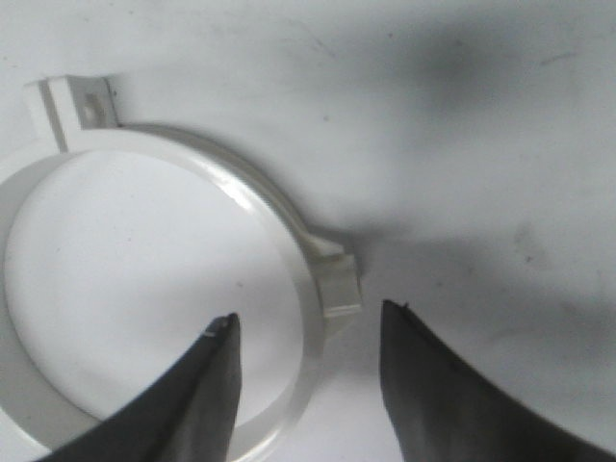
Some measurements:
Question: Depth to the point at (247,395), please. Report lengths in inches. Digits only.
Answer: 6.8

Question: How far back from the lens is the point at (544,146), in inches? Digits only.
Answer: 5.5

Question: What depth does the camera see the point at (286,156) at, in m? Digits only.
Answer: 0.151

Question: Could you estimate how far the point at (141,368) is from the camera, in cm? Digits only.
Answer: 17.3

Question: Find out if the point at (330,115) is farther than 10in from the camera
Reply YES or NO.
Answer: NO.

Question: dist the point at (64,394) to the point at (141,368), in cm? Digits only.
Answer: 3.2

